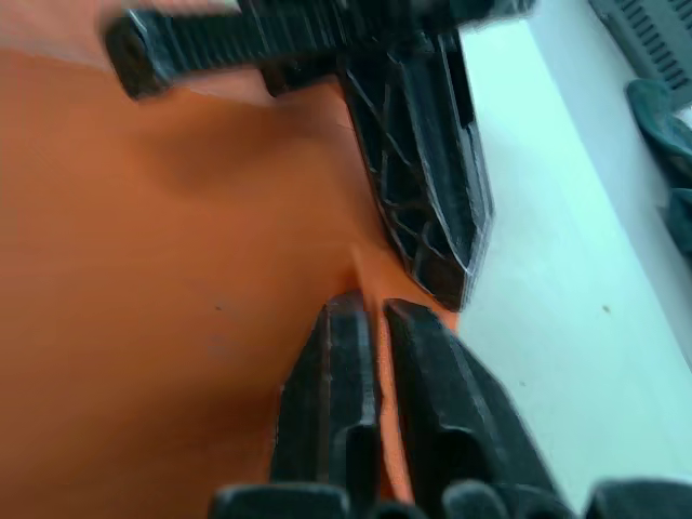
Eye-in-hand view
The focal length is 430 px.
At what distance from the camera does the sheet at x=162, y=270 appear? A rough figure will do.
10 cm.
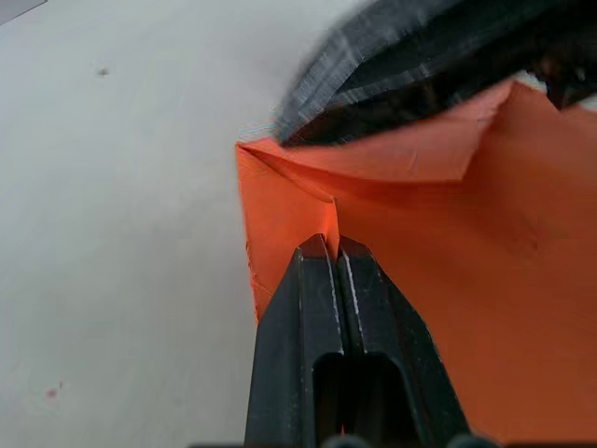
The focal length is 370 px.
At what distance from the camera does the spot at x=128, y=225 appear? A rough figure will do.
12 cm.
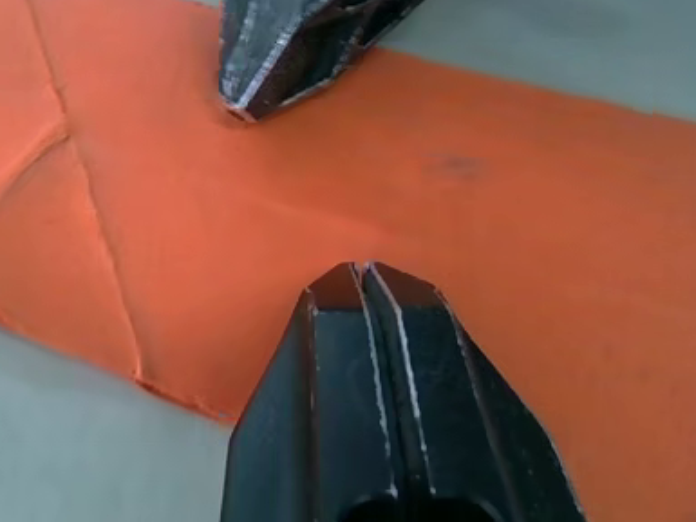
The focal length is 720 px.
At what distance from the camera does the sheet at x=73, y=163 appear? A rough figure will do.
11 cm.
